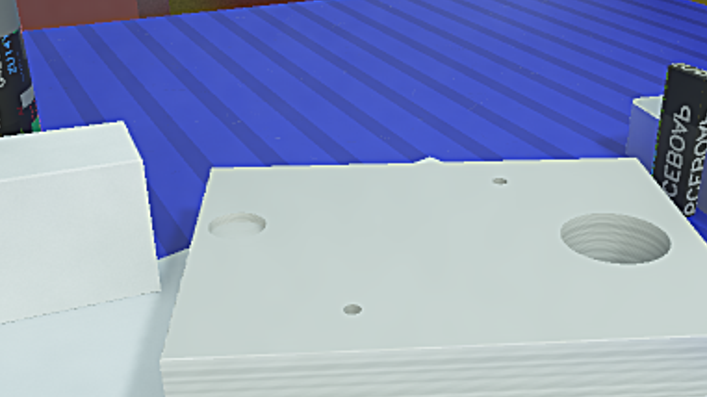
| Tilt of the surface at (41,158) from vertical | 90° |
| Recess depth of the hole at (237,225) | 0.4 cm |
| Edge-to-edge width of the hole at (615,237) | 4.4 cm |
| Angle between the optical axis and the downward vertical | 65° |
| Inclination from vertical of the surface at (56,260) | 0° |
